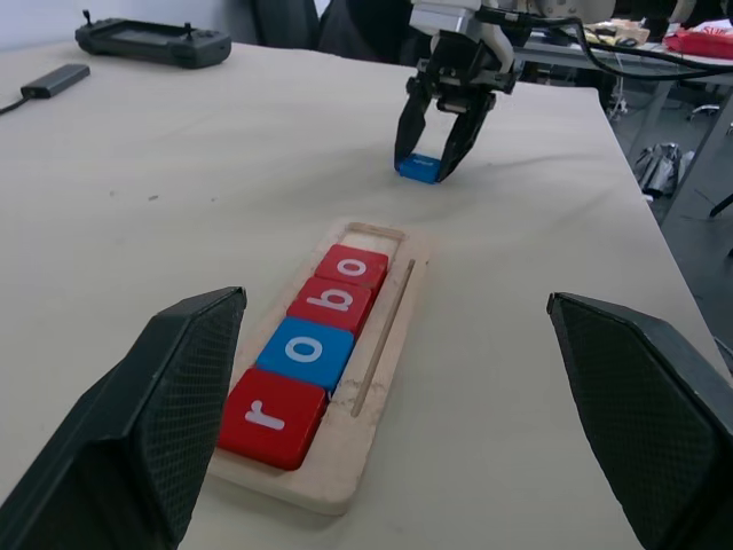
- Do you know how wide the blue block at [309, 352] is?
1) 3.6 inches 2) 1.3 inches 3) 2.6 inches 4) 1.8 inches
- 2
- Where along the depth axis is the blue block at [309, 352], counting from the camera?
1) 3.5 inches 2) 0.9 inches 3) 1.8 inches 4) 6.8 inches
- 4
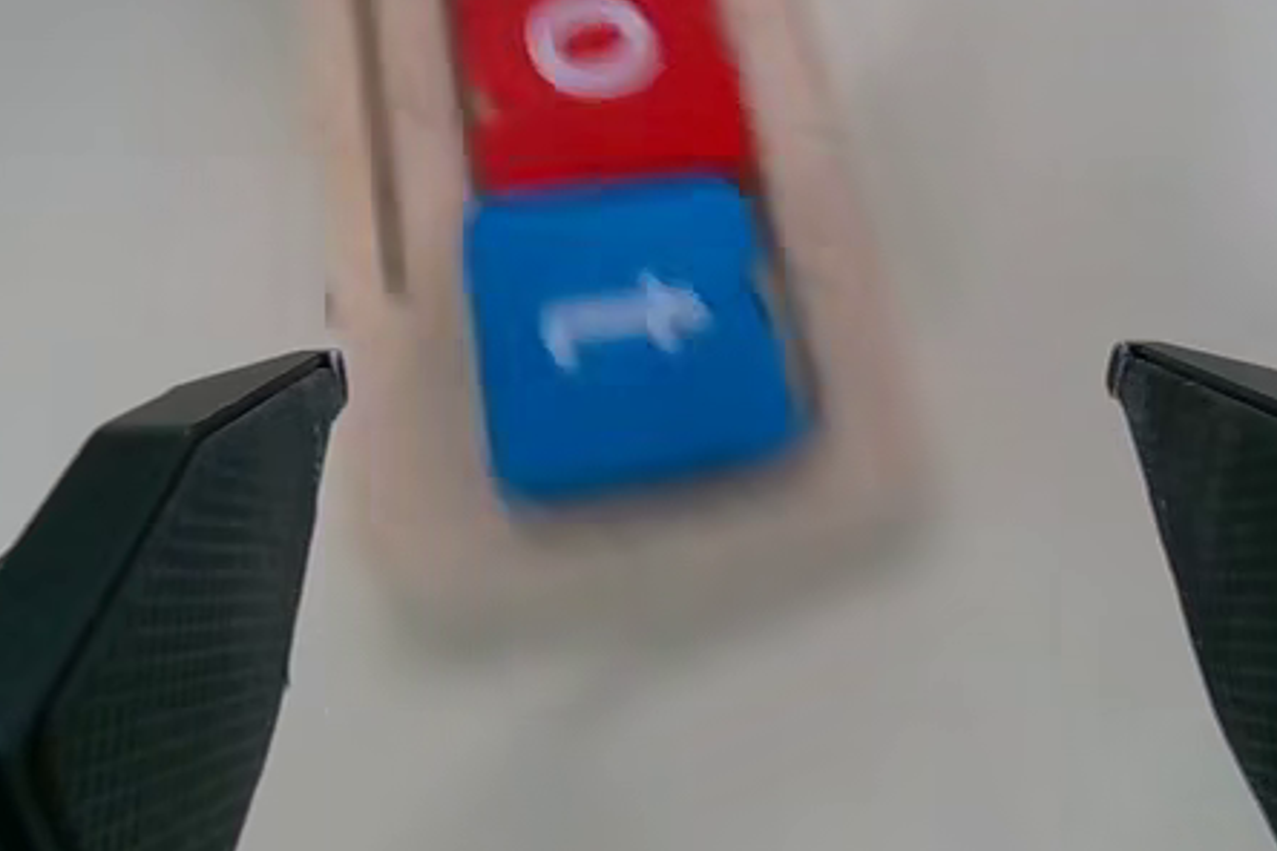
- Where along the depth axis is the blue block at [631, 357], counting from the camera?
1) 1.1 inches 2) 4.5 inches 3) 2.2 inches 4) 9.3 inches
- 2
